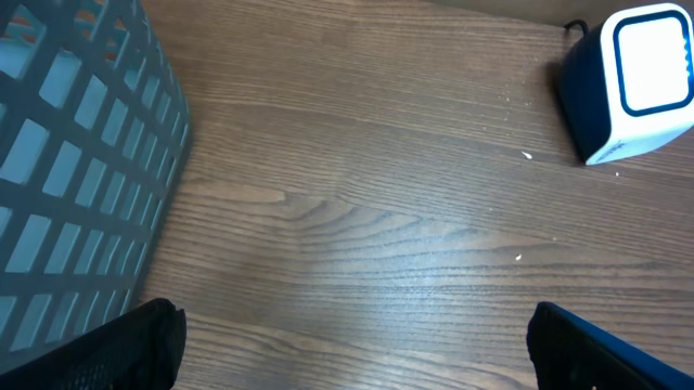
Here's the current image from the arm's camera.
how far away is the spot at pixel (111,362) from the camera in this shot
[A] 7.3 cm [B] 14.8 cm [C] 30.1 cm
A
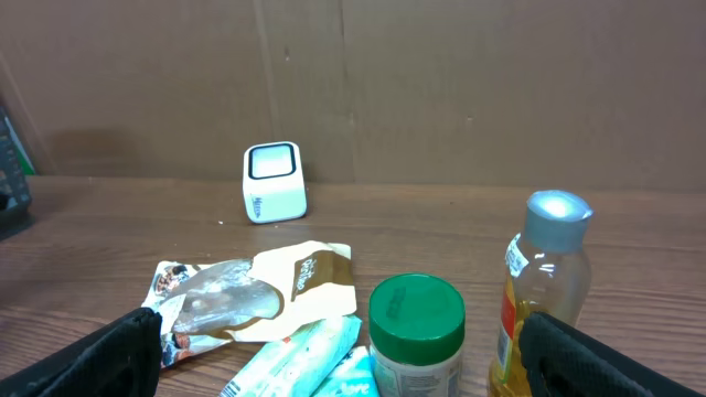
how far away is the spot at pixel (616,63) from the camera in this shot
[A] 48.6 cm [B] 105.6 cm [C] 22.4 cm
A
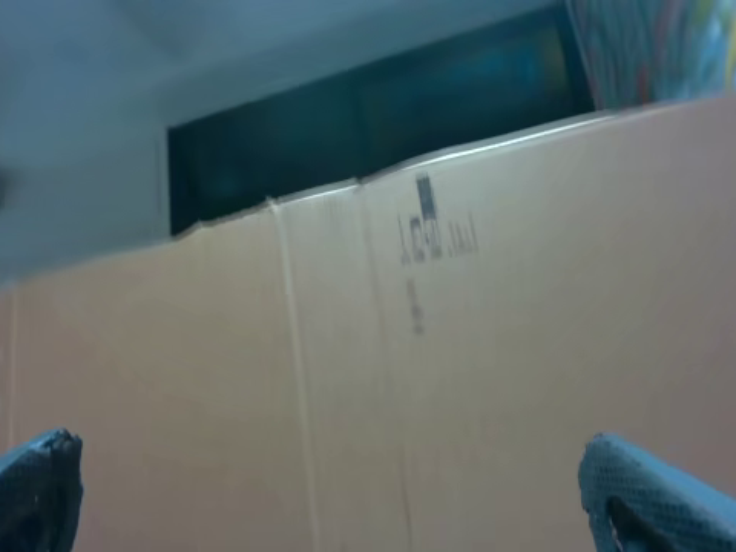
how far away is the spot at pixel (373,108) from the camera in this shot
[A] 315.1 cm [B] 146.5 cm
A
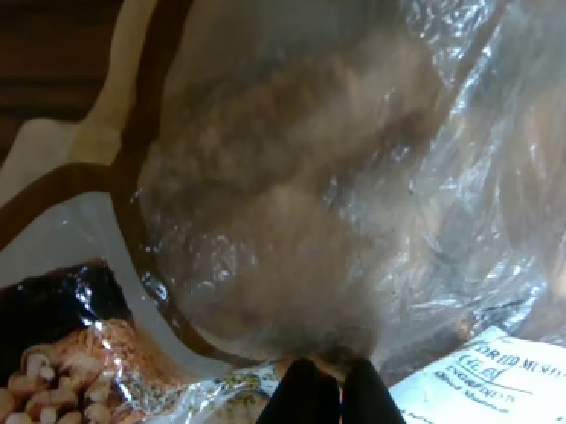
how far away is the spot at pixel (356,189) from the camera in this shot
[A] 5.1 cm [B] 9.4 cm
B
